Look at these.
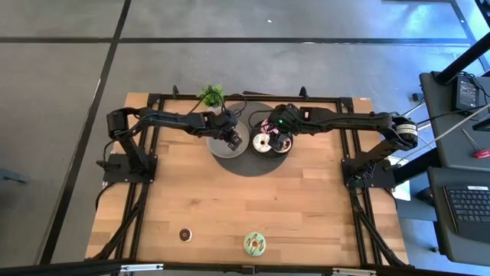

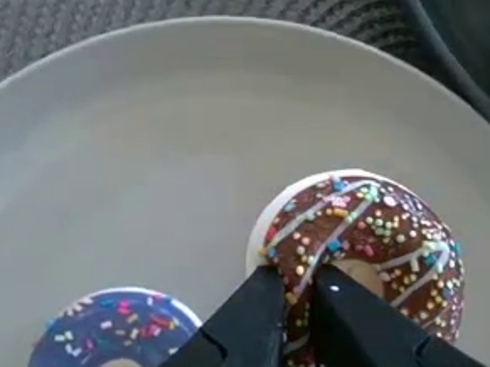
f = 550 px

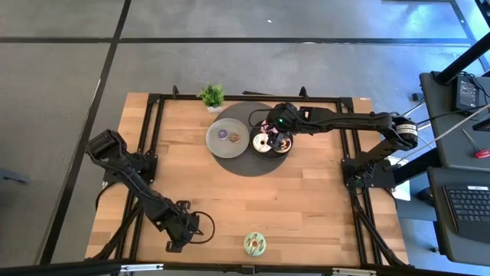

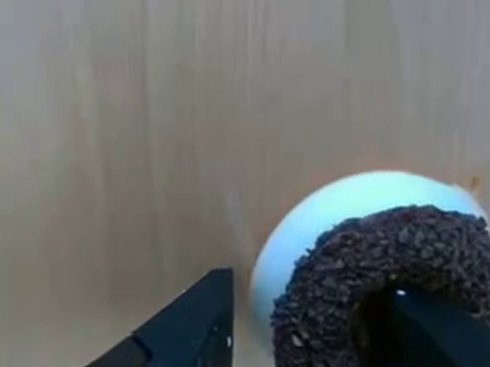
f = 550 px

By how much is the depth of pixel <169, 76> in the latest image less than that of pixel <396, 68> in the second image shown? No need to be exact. 5 cm
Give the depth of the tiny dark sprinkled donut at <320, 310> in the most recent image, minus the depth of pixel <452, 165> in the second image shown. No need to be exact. -7 cm
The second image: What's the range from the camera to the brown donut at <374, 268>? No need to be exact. Approx. 11 cm
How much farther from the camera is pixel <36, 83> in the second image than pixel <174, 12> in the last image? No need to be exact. 4 cm
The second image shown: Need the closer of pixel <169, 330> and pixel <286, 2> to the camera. Pixel <169, 330>
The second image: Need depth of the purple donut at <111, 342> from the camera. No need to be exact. Approx. 13 cm
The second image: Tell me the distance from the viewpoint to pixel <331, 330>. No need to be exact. Approx. 8 cm
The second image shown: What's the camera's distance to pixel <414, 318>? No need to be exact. Approx. 11 cm
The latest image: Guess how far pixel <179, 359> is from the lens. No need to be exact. Approx. 7 cm
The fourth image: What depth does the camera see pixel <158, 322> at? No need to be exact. Approx. 8 cm
